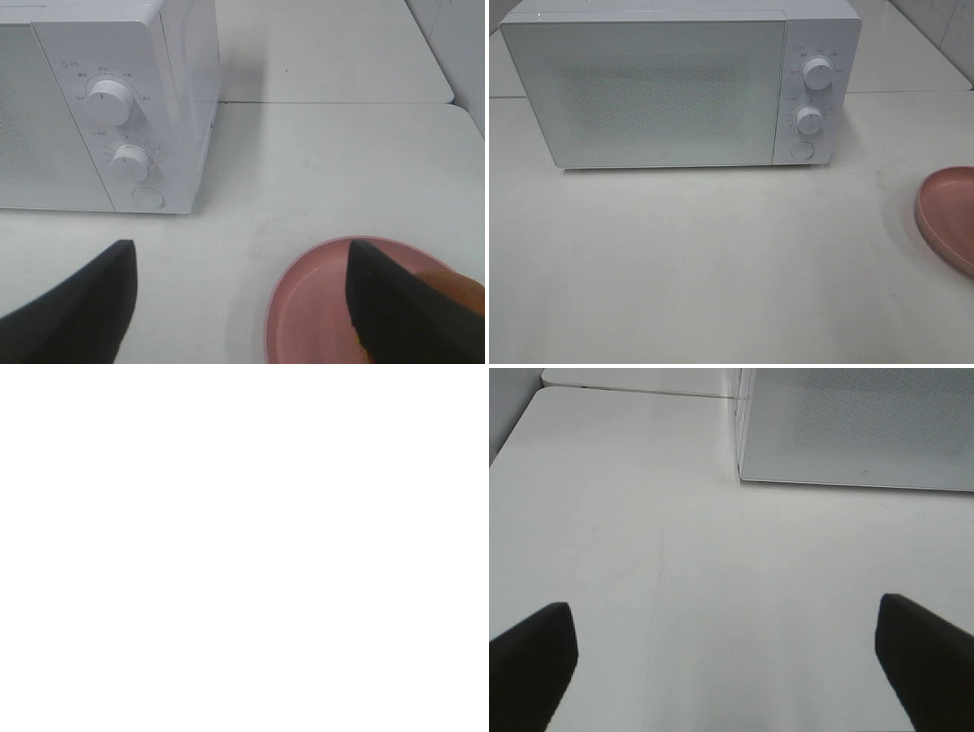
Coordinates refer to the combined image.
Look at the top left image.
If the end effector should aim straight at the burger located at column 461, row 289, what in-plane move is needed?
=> right 16.4 cm, down 11.2 cm
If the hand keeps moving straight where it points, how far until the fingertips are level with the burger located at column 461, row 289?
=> about 12.7 cm
